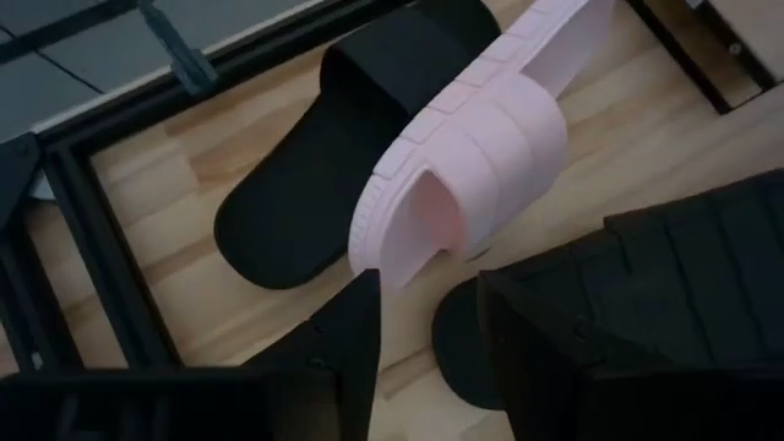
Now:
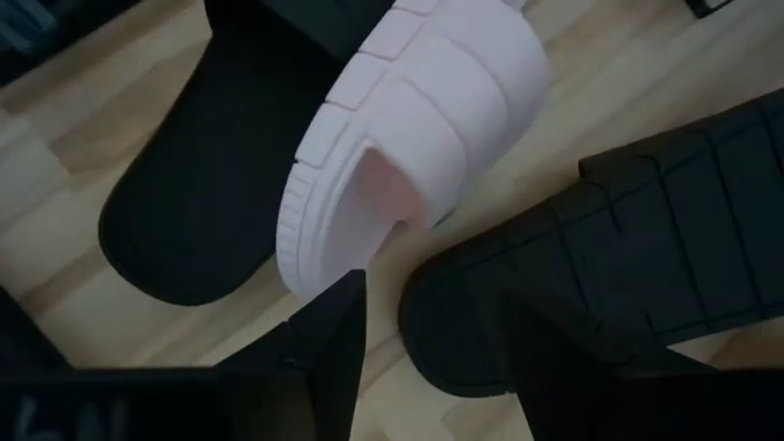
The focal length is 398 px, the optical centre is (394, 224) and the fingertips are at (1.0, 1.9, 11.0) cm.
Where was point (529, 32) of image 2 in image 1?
[553, 103]
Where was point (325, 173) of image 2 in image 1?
[393, 183]
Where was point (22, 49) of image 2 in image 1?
[192, 92]
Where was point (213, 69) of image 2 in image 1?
[317, 116]
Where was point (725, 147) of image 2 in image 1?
[727, 211]
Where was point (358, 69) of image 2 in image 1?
[424, 117]
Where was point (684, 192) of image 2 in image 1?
[688, 243]
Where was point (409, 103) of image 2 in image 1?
[459, 143]
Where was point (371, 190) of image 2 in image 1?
[425, 211]
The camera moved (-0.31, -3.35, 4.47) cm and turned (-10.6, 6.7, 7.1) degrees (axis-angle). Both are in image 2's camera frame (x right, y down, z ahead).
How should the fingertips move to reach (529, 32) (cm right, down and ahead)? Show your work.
Same point in image 1: (553, 103)
Lens distortion: small
Corrected for the turn = (553, 103) rotated by (10.6, -6.7, -7.1) degrees = (490, 6)
Disparity in x = 490 - 529 = -39 px
Pixels from centre = 490 - 394 = 96 px
Depth = (focal length * move right - pixels from centre * move ahead) / disparity = (398 * (-0.31) - 96 * 4.47) / (-39) = (-123.38 - 429.12) / (-39) = -552.5 / (-39) = 14.2 cm
Right of the camera = (x - centre x) * depth / focal length = (529 - 394) * 14.2 / 398 = 4.8 cm
Down from the camera = (y - centre y) * depth / focal length = (32 - 224) * 14.2 / 398 = -6.9 cm
From the fingertips = (right, down, depth) - fingertips = (4.8, -6.9, 14.2) - (1.0, 1.9, 11.0) = (3.8, -8.8, 3.2) cm
Is that point where the fingertips would close? no
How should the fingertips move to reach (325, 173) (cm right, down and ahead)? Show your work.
Same point in image 1: (393, 183)
Lens distortion: small
Corrected for the turn = (393, 183) rotated by (10.6, -6.7, -7.1) degrees = (335, 109)
Disparity in y = 109 - 173 = -64 px
Pixels from centre = 109 - 224 = -115 px
Depth = (focal length * move down - pixels from centre * move ahead) / disparity = (398 * (-3.35) - (-115) * 4.47) / (-64) = (-1333.3 - (-514.05)) / (-64) = -819.25 / (-64) = 12.8 cm
Right of the camera = (x - centre x) * depth / focal length = (325 - 394) * 12.8 / 398 = -2.2 cm
Down from the camera = (y - centre y) * depth / focal length = (173 - 224) * 12.8 / 398 = -1.6 cm
From the fingertips = (right, down, depth) - fingertips = (-2.2, -1.6, 12.8) - (1.0, 1.9, 11.0) = (-3.2, -3.5, 1.8) cm
Is that point where the fingertips would close? no
